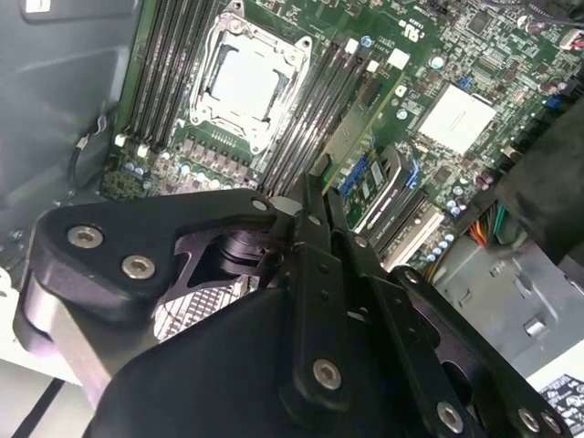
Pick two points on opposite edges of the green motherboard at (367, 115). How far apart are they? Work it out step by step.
Real span ≈ 32.1 cm
Edges: (130, 63), (517, 148)
Apparent span = sqrt((517 - 130)^2 + (148 - 63)^2) = 396 px
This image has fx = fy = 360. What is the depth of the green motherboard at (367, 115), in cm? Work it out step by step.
Distance = focal length * real span / apparent span = 360 * 32.1 / 396 = 29.2 cm
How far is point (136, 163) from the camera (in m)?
0.329
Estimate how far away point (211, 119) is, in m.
0.299
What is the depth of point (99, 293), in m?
0.066
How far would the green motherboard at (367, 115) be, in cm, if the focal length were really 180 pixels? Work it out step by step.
Distance = focal length * real span / apparent span = 180 * 32.1 / 396 = 14.6 cm
